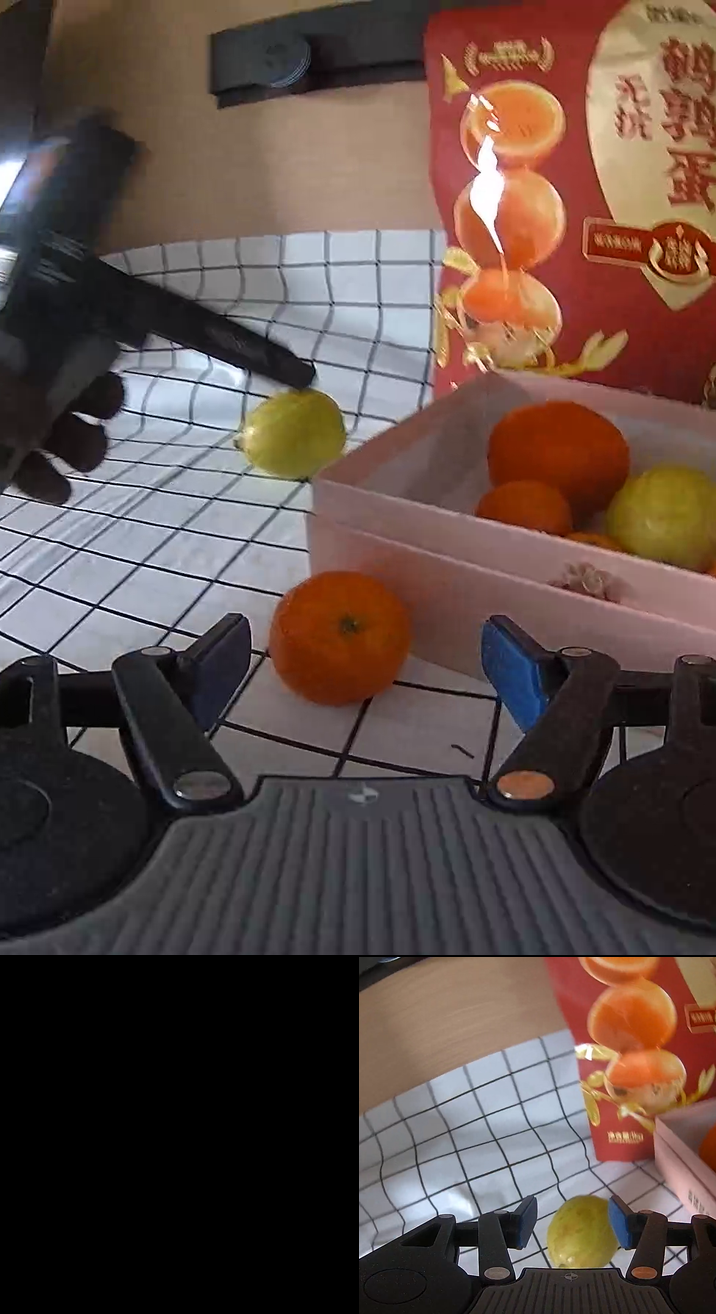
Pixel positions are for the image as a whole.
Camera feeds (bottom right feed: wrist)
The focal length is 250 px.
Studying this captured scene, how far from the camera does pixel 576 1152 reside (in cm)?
29.5

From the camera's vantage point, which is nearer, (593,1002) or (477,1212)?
(593,1002)

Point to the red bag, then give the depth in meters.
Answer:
(649, 1020), 0.202 meters

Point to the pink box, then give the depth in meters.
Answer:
(696, 1184), 0.167 meters

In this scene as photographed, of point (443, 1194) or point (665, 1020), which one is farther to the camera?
point (443, 1194)

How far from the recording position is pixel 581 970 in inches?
7.60

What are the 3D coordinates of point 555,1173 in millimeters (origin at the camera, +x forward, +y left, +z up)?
(283, -20, -43)

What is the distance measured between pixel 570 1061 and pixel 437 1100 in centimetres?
16.5

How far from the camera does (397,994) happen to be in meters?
0.218

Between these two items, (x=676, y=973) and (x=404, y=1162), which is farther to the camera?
(x=404, y=1162)

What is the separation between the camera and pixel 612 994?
198mm

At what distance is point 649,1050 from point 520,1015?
0.491 feet

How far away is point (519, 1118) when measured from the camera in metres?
0.310

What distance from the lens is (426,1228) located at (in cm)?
8.1

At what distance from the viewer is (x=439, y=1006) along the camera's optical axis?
0.240m

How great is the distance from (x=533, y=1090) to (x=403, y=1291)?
0.890ft

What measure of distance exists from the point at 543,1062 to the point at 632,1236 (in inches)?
9.22

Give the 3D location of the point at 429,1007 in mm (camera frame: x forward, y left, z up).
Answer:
(237, 125, 142)

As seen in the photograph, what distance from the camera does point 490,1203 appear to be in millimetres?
250
